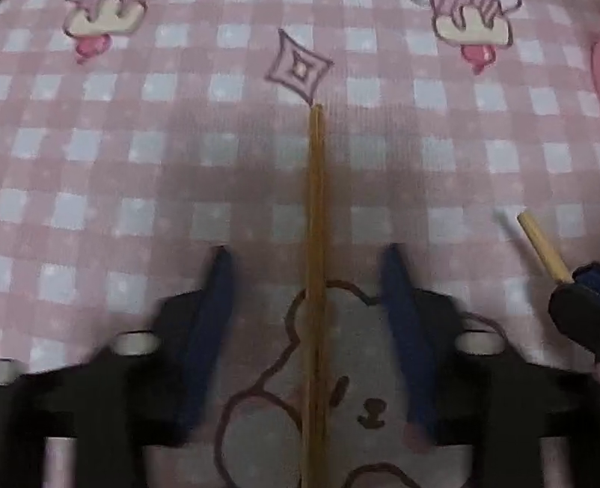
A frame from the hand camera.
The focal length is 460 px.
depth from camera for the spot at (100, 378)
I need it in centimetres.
Somewhere near 7 centimetres.
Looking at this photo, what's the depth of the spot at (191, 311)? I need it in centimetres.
About 10 centimetres from the camera.
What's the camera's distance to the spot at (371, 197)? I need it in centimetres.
The camera is 14 centimetres from the spot at (371, 197).
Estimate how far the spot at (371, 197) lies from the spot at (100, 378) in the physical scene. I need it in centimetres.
It comes to 10 centimetres.
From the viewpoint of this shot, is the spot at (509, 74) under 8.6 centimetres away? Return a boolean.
False
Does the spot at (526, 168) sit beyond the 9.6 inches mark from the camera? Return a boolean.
False
